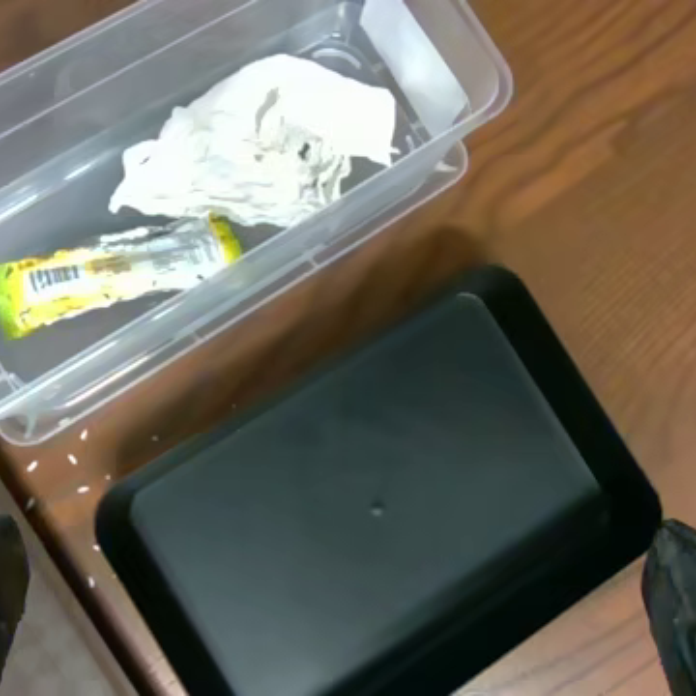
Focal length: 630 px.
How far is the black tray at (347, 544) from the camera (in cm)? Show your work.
True span ≈ 28.1 cm
Edge pixels: (169, 656), (595, 400)
Apparent span = √((595 - 169)² + (656 - 400)²) = 497 px
Depth = focal length × true span / apparent span = 630 × 28.1 / 497 = 35.6 cm
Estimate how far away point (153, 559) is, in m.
0.357
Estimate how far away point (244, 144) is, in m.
0.367
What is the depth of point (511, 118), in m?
0.414
